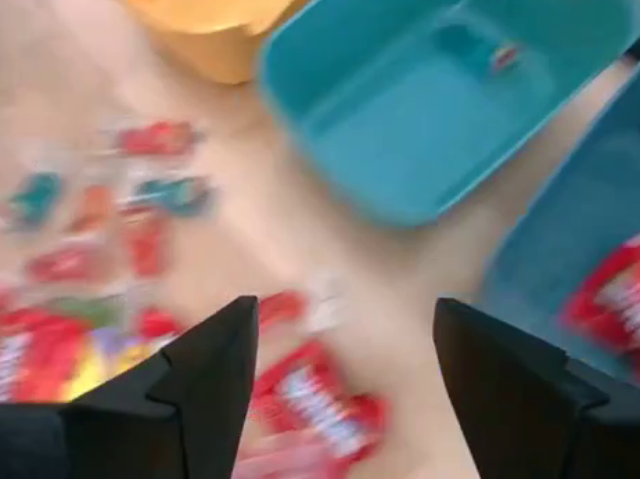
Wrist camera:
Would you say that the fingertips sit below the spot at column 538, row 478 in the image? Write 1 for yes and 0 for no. 0.
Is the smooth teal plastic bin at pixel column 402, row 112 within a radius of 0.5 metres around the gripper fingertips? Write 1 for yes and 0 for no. 1
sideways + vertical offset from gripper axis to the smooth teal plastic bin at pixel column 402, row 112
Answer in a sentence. In gripper coordinates, pointing the fingers straight at the smooth teal plastic bin at pixel column 402, row 112 calls for a shift of 0.060 metres to the right and 0.024 metres up.
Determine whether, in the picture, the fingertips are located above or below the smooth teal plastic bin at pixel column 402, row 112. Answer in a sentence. The fingertips appear below the smooth teal plastic bin at pixel column 402, row 112 in the picture.
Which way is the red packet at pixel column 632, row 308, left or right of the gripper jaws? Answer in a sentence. The lateral correction needed for the red packet at pixel column 632, row 308 is to the right.
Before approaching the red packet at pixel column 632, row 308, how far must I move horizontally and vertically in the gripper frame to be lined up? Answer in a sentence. In the end effector's frame, pointing the fingers straight at the red packet at pixel column 632, row 308 calls for a shift of 0.174 metres to the right and 0.071 metres down.
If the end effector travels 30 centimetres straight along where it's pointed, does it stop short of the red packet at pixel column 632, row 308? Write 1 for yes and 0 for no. 0
